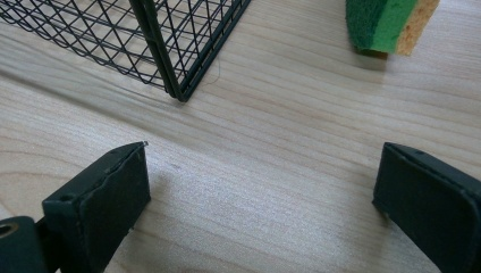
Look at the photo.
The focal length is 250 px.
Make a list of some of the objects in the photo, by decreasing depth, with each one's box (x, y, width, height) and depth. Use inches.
- black wire mesh basket: [0, 0, 250, 101]; 5.2 in
- green sponge: [346, 0, 93, 55]; 4.4 in

